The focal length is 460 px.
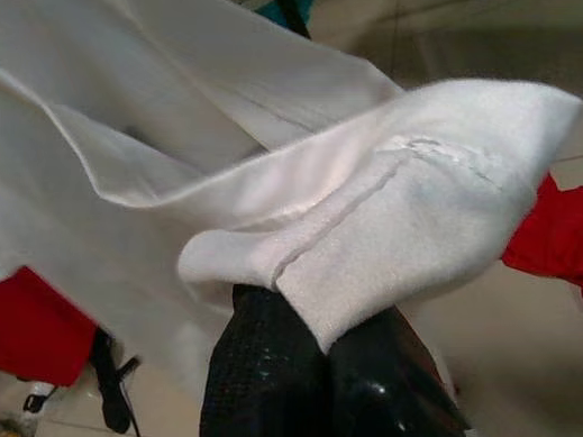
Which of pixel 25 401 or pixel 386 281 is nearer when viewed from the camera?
pixel 386 281

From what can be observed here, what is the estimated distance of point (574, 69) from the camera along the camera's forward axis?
930 mm

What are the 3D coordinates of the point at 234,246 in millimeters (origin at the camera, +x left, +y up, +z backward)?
(9, -5, -72)

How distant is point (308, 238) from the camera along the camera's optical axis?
0.06 metres

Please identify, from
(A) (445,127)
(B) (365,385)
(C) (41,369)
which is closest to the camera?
(B) (365,385)

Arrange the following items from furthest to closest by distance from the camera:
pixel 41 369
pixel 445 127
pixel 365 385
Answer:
pixel 41 369 → pixel 445 127 → pixel 365 385

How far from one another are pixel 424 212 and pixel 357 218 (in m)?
0.01

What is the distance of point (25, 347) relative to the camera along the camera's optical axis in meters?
0.78

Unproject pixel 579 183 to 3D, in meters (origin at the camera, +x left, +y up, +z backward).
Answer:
(-0.497, 0.060, -0.799)

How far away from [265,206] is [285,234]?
0.163 ft

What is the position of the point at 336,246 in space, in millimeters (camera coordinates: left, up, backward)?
(-6, -4, -63)

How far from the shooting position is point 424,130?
7.6cm

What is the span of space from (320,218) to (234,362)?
0.02 meters

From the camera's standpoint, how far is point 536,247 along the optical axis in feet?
2.38

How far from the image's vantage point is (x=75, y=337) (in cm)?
85.0

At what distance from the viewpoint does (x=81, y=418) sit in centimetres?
92.4

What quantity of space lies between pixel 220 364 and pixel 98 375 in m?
1.01

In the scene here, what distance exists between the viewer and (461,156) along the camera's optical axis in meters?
0.07

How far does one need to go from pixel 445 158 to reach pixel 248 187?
55 mm

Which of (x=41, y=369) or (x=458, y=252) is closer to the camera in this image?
(x=458, y=252)

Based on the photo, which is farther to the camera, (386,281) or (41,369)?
(41,369)

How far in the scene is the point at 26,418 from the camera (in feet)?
3.21
